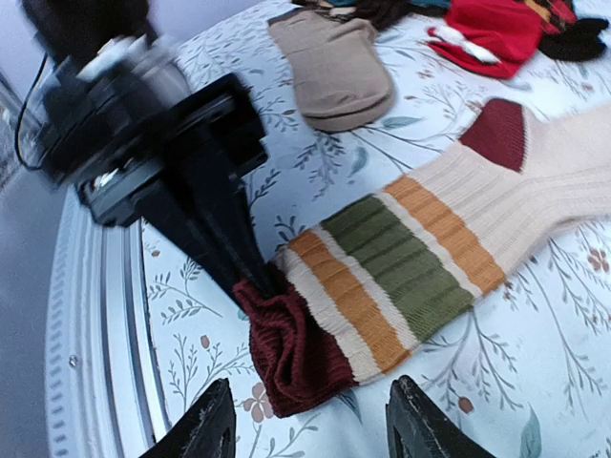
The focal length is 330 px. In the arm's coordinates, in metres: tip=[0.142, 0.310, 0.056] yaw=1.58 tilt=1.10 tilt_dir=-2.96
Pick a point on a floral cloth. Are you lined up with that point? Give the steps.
Floral cloth: pixel (516, 371)
Spot straight below the gripper: (345, 403)
Offset right in the picture ≈ 0.077 m
Offset up in the picture ≈ 0.001 m
Picture right, in the arm's axes = (cos(yaw), sin(yaw)) = (cos(1.58), sin(1.58)) = (-0.009, 1.000)
Picture up, in the arm's axes = (-sin(yaw), cos(yaw)) = (-1.000, -0.009)
Move = offset right · picture right + offset up · picture up = 0.077 · (-0.009, 1.000) + 0.001 · (-1.000, -0.009) = (-0.002, 0.077) m
Target = tip + move = (0.142, 0.310) + (-0.002, 0.077) = (0.140, 0.387) m
Distance to move = √((-0.002)² + 0.077²) = 0.077 m
Lined up (within 0.02 m)? 0.077 ≥ 0.02, so no
